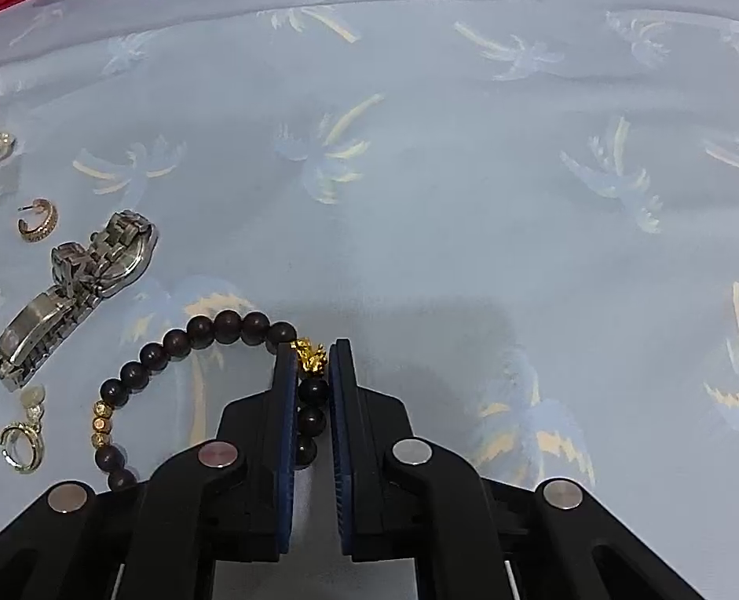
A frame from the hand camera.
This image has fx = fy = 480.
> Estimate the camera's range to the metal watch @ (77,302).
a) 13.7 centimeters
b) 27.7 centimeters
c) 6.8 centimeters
a
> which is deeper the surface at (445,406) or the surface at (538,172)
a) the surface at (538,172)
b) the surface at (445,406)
a
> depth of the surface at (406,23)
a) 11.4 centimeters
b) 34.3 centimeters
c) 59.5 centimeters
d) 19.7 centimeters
d
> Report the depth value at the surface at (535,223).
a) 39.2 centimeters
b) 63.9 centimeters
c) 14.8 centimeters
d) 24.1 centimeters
c
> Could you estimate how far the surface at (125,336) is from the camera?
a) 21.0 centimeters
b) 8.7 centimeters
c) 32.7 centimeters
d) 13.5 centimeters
d
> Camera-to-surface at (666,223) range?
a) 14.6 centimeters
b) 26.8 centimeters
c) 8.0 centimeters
a
